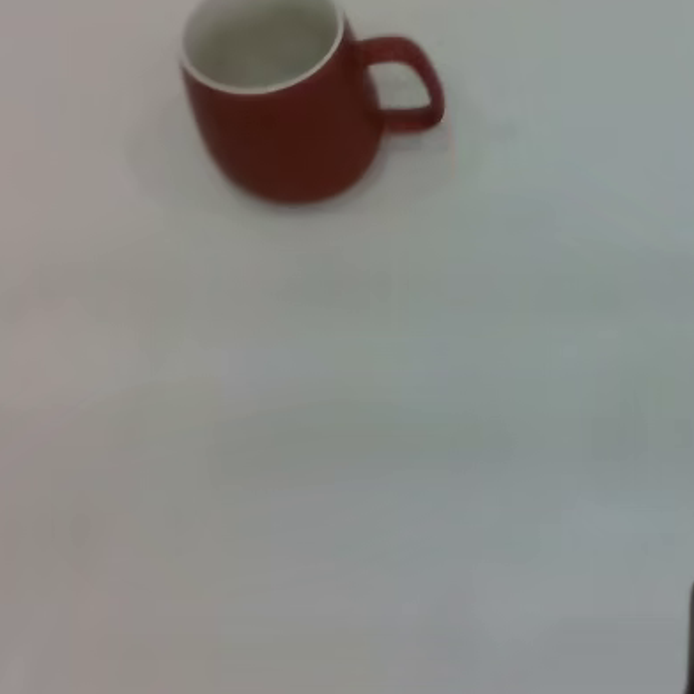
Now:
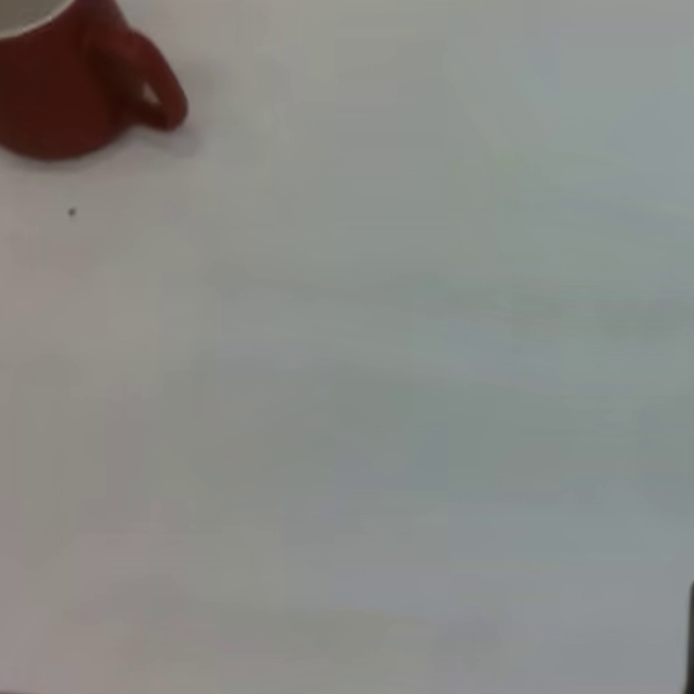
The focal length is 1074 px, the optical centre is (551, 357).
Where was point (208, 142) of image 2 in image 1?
[121, 185]
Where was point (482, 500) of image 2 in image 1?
[437, 512]
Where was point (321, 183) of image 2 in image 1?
[240, 213]
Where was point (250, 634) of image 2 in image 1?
[220, 676]
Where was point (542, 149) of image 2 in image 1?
[459, 153]
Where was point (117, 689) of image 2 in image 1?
out of view
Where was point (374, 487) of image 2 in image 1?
[328, 513]
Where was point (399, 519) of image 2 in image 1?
[357, 542]
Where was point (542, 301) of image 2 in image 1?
[476, 306]
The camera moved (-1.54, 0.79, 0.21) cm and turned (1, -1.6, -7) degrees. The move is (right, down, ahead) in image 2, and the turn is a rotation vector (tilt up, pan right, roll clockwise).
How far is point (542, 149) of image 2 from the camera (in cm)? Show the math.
Same point in image 1: (459, 153)
Lens distortion: small
Without the rotation = (459, 153) rotated by (-1, 1.6, 7) degrees = (514, 165)
Disparity in x = 514 - 542 = -28 px
Pixels from centre = 514 - 551 = -37 px
Depth = (focal length * move right - pixels from centre * move ahead) / disparity = (1074 * (-1.54) - (-37) * 0.21) / (-28) = (-1653.96 - (-7.77)) / (-28) = -1646.19 / (-28) = 58.8 cm
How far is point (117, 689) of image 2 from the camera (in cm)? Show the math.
Same point in image 1: out of view, so can't triangulate
Depth by eye ≈ 44.8 cm
